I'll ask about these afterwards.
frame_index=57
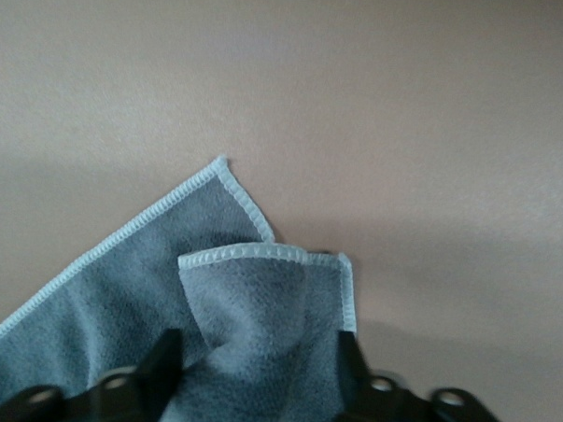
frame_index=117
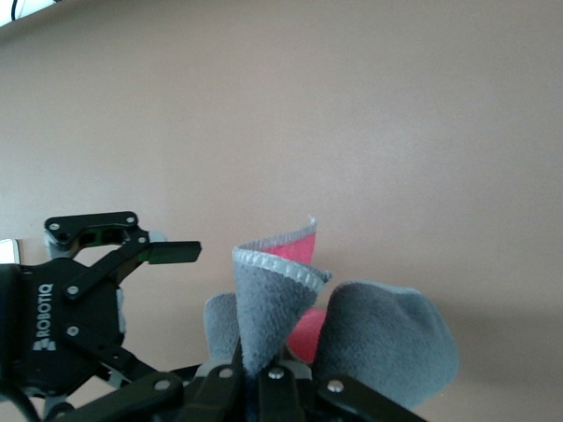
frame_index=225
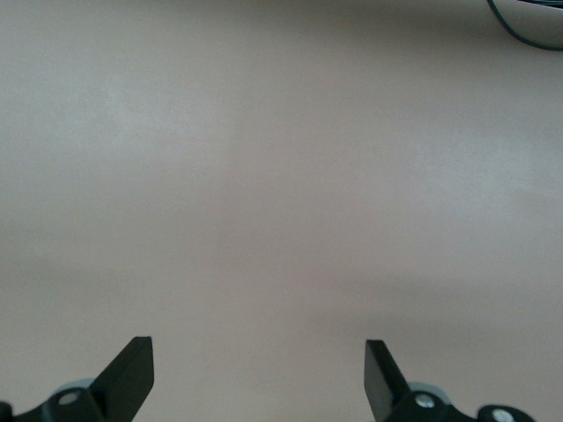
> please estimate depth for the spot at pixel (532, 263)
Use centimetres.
59.1 cm
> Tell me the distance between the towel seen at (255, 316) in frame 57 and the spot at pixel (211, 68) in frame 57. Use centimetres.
12.1 cm
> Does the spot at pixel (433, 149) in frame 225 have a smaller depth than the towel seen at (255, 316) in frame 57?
nope
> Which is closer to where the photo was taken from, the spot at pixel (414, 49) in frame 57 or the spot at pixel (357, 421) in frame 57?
the spot at pixel (357, 421) in frame 57
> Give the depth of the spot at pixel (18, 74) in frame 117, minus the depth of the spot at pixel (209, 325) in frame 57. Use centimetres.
58.1 cm
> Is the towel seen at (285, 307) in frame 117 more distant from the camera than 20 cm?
nope
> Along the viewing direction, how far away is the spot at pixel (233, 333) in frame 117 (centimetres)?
15.6 cm
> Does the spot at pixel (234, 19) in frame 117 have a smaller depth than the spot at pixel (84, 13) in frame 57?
nope
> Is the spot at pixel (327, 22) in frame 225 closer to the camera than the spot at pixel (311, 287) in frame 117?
nope
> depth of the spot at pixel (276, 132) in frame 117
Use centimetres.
49.5 cm
